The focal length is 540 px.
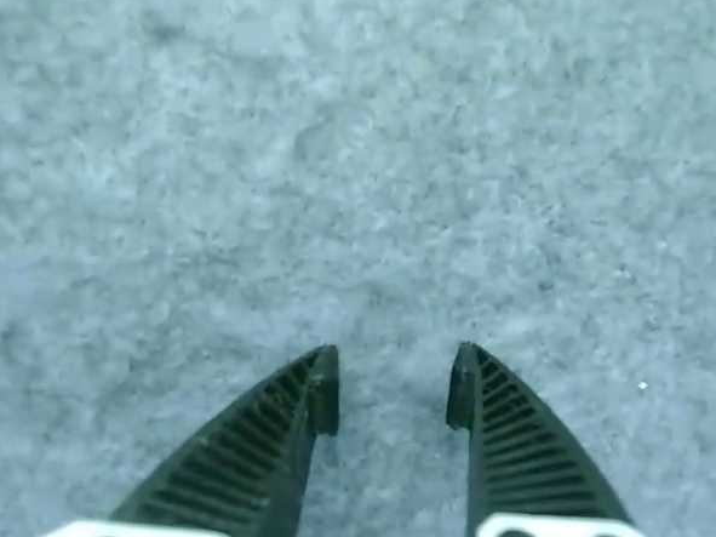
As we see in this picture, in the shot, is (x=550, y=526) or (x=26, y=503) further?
(x=26, y=503)

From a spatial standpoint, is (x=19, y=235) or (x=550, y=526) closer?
(x=550, y=526)

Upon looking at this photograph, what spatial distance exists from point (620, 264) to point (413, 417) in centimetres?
6.1

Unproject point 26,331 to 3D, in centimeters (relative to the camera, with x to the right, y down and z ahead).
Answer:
(-6.9, 1.3, 11.8)

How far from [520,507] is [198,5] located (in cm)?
12.2

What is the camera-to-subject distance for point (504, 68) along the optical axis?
0.428 feet

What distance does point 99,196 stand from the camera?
0.121m

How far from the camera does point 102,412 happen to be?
0.118m

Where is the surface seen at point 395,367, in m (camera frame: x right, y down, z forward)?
(0.008, 0.022, 0.123)

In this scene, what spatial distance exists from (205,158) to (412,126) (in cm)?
4.8

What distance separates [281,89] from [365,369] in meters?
0.066

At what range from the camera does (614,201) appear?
5.11 inches

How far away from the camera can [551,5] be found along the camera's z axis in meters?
0.133

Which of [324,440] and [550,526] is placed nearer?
[550,526]

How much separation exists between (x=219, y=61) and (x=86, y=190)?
0.134 feet

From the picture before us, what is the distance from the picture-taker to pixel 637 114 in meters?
0.132

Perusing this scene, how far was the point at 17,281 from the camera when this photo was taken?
11.9 centimetres

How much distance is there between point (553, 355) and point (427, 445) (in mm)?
36

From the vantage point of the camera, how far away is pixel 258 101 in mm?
125

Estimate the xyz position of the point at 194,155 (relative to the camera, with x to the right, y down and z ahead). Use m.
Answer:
(-0.036, -0.025, 0.123)

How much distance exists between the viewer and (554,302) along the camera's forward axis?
12.7cm
